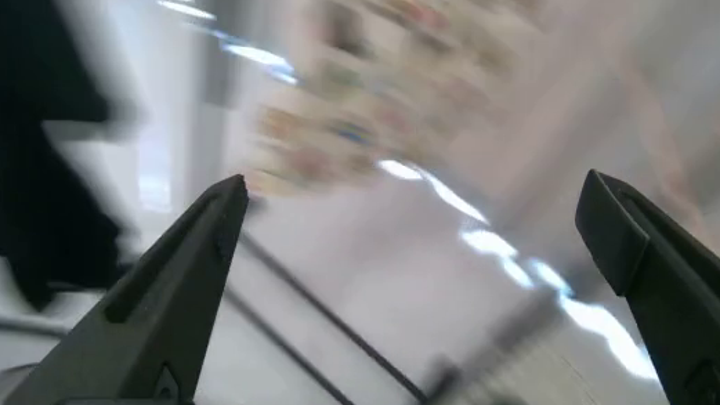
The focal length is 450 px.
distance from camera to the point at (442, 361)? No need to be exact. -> ~1.2 metres
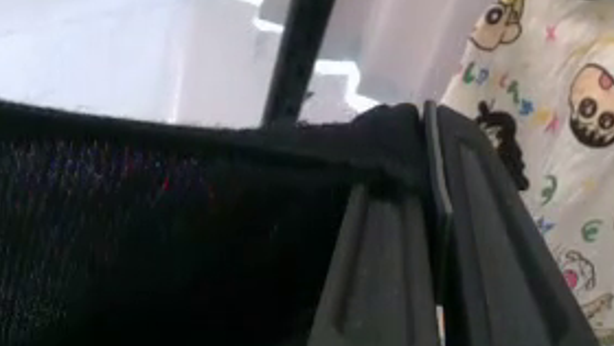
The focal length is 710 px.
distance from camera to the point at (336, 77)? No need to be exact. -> ~1.5 metres
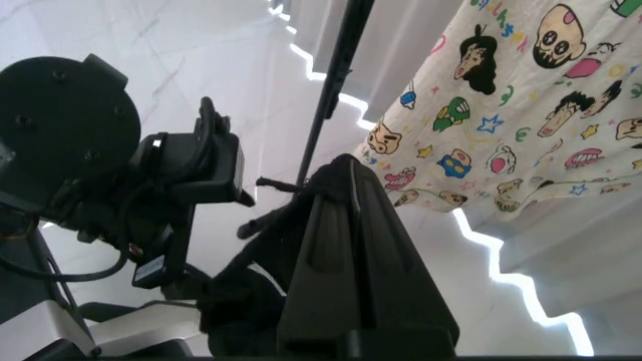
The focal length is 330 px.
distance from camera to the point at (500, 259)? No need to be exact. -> ~1.1 metres
